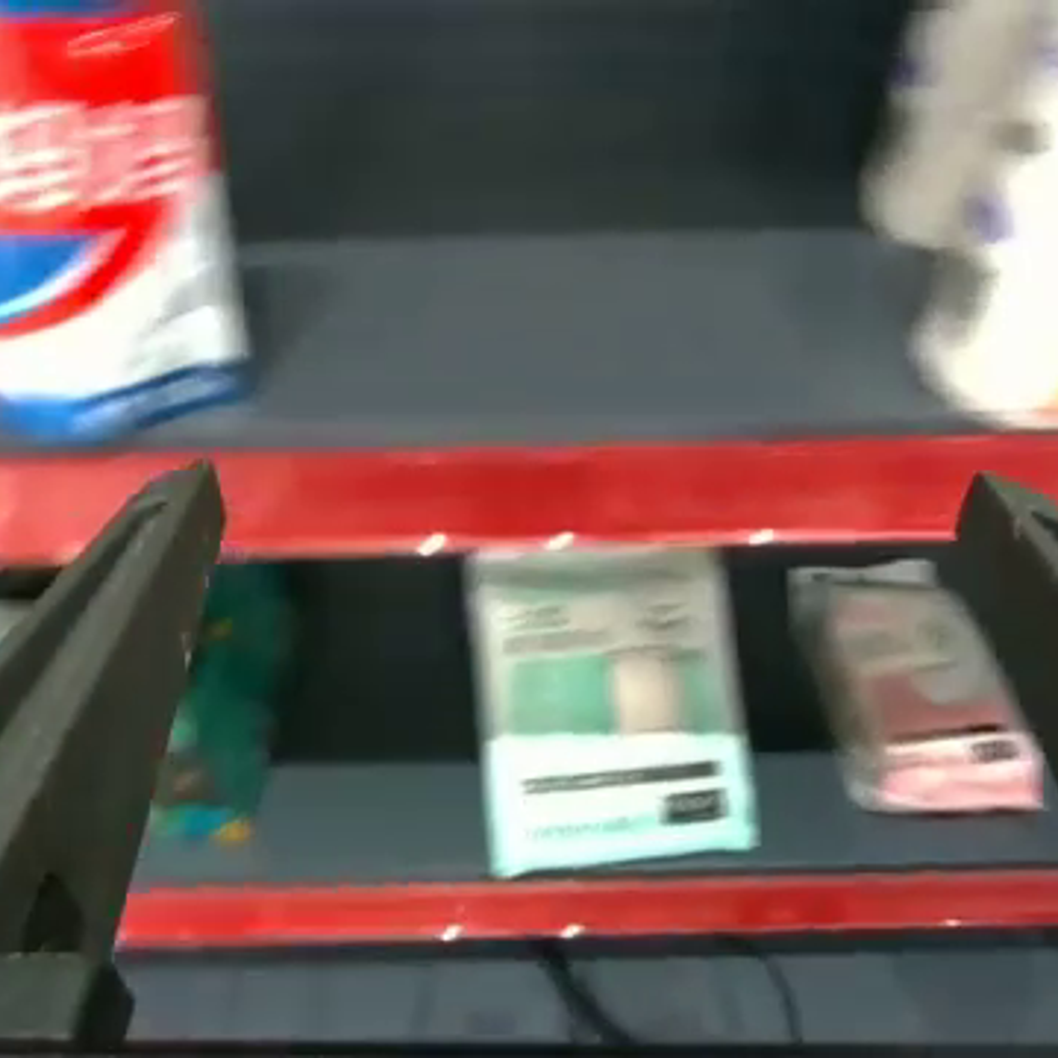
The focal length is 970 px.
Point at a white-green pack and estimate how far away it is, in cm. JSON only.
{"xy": [621, 783], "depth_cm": 61.9}
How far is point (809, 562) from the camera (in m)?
0.79
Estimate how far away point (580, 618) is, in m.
0.63
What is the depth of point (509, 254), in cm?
42.1
